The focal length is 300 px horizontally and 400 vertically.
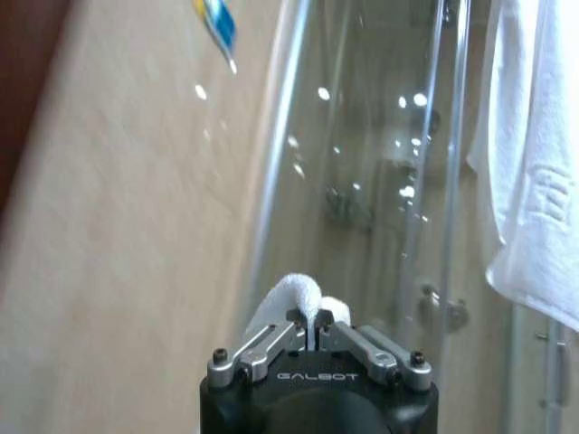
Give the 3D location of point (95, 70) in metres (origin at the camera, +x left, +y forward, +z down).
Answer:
(0.245, 0.360, -0.137)

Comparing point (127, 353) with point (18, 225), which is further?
point (127, 353)

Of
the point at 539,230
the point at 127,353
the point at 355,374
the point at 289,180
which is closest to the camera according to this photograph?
the point at 355,374

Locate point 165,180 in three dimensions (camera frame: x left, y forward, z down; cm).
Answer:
(20.8, 47.1, -4.7)

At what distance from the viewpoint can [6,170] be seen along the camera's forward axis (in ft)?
0.91

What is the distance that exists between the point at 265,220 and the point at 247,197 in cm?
7.2

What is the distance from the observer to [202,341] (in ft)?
1.96

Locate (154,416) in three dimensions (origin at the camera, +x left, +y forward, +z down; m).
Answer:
(0.240, 0.499, 0.252)

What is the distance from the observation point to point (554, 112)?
23.66 inches

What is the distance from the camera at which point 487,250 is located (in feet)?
1.98

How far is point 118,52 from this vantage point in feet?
1.26

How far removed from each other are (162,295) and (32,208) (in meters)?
0.21

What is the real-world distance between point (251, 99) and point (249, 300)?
0.36 meters

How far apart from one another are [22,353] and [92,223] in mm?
124

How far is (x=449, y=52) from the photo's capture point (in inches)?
28.28

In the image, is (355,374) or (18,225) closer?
(355,374)

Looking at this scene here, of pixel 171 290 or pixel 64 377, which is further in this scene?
pixel 171 290

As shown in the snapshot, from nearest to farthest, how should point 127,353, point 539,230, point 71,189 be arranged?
point 71,189, point 127,353, point 539,230

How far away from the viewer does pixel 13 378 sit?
31.1 centimetres

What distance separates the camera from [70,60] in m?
0.34

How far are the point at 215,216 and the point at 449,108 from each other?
23.06 inches

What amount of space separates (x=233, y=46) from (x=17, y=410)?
53.7cm

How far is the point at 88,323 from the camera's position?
37.8cm
